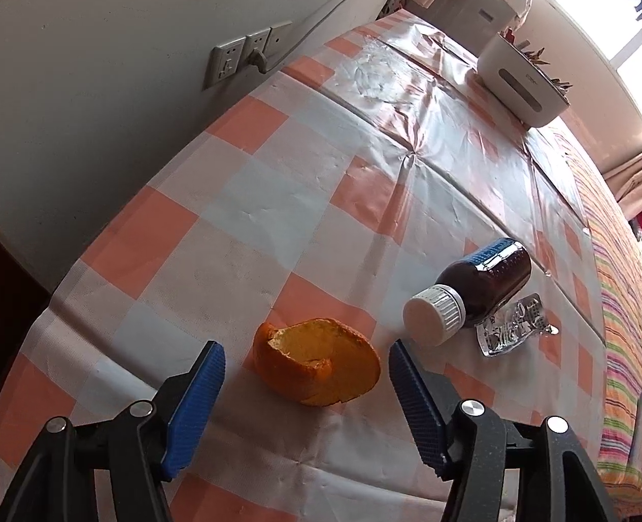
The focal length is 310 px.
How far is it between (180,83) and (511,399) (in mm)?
564

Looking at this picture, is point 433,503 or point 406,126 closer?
point 433,503

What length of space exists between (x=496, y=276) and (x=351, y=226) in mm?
97

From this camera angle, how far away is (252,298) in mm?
149

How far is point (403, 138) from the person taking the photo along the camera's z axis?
0.265 meters

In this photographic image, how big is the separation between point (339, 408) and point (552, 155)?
2.342ft

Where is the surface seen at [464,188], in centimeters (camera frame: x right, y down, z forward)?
(13.8, -7.0, 27.3)

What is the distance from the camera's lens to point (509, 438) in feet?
0.211

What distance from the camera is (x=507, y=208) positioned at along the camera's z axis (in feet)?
0.985

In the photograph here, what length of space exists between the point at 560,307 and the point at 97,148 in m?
0.599

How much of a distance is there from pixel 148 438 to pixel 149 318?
7.3cm

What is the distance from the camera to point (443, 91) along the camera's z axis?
0.376 meters

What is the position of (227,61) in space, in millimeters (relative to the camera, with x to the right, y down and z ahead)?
(-160, -355, 453)

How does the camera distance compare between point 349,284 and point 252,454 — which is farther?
point 349,284

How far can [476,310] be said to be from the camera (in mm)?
167

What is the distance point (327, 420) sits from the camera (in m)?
0.136

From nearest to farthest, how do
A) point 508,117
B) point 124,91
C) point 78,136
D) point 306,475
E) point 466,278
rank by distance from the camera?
1. point 306,475
2. point 466,278
3. point 78,136
4. point 124,91
5. point 508,117

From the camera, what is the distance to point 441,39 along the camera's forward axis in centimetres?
54.5

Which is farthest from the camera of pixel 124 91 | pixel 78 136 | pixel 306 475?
pixel 124 91

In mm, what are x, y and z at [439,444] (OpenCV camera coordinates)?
(31, 46, 66)

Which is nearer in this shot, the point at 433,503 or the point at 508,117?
the point at 433,503

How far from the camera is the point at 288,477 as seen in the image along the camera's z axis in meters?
0.117

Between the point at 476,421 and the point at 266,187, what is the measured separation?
161 millimetres
